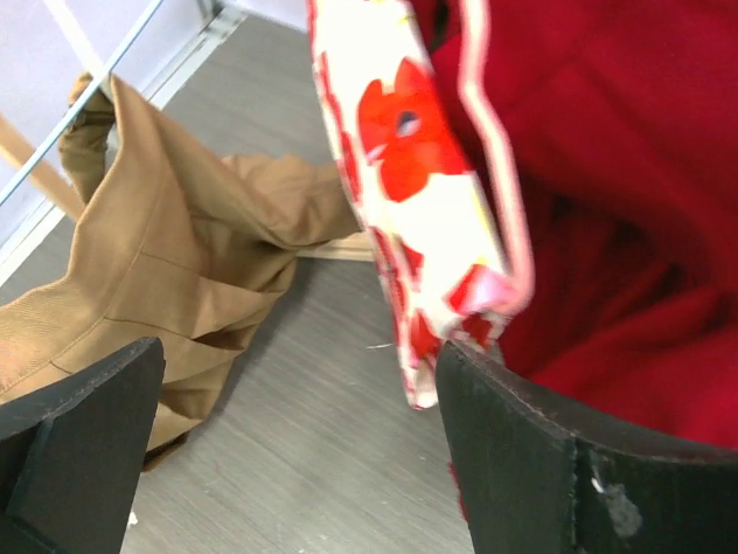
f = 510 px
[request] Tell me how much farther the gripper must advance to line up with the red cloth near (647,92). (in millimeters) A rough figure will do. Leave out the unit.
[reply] 76
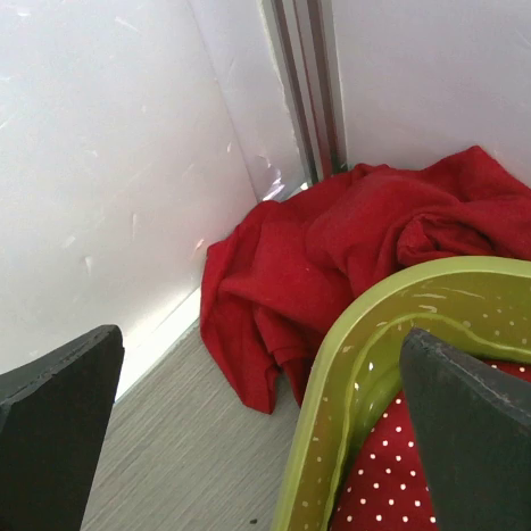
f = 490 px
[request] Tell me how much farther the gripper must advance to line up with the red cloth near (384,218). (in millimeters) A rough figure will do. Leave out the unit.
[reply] 139
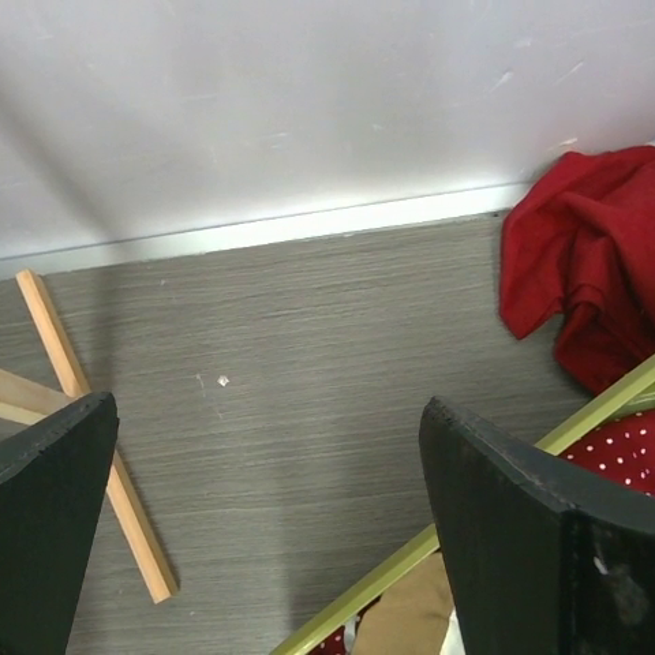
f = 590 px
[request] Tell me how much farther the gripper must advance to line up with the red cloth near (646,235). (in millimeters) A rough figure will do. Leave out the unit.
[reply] 205
